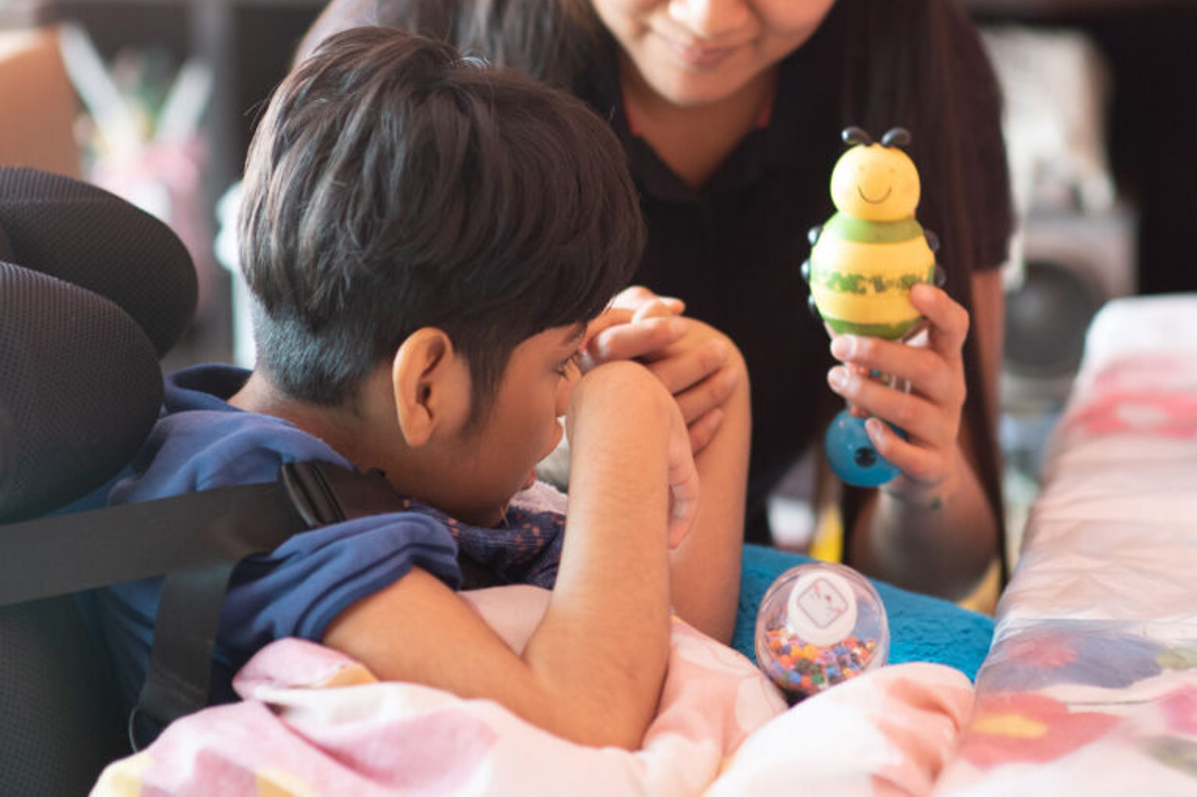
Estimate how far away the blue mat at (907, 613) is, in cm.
161.0
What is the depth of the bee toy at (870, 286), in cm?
154.8
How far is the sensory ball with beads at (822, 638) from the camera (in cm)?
147.7
